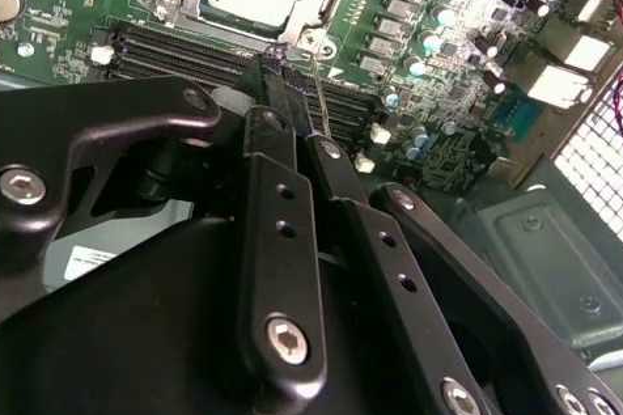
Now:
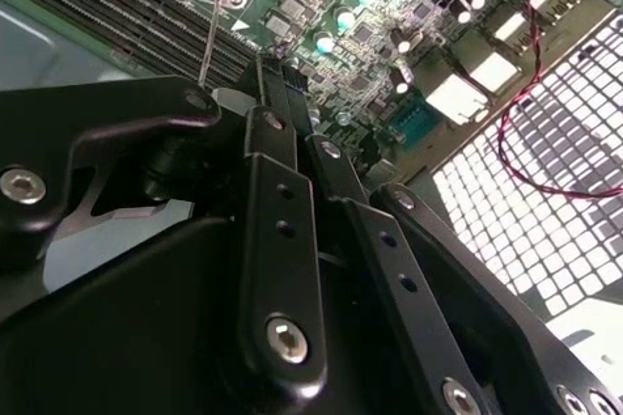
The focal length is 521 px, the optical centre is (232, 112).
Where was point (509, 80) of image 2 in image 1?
[605, 56]
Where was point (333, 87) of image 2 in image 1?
[432, 102]
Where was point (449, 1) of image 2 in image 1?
[525, 1]
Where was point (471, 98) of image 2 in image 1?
[571, 82]
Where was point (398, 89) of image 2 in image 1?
[496, 90]
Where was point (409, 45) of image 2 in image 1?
[496, 48]
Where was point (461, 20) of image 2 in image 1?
[540, 13]
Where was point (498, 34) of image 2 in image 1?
[580, 17]
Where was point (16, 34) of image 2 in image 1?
hidden
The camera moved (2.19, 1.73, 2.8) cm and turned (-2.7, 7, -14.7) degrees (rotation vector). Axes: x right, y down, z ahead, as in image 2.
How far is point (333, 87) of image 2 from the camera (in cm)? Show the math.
In image 1: (432, 102)
Lens distortion: small
Without the rotation = (432, 102) rotated by (2.7, -7, 14.7) degrees = (362, 120)
Shift in y = 120 - 87 = 33 px
Pixels from centre = 120 - 112 = 8 px
Depth = (focal length * move down - pixels from centre * move ahead) / shift = (521 * 1.73 - 8 * 2.8) / 33 = (901.33 - 22.4) / 33 = 878.93 / 33 = 26.6 cm
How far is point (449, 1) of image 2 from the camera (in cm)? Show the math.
In image 1: (525, 1)
Lens distortion: small
Without the rotation = (525, 1) rotated by (2.7, -7, 14.7) degrees = (469, 49)
Shift in y = 49 - 1 = 48 px
Pixels from centre = 49 - 112 = -63 px
Depth = (focal length * move down - pixels from centre * move ahead) / shift = (521 * 1.73 - (-63) * 2.8) / 48 = (901.33 - (-176.4)) / 48 = 1077.73 / 48 = 22.5 cm
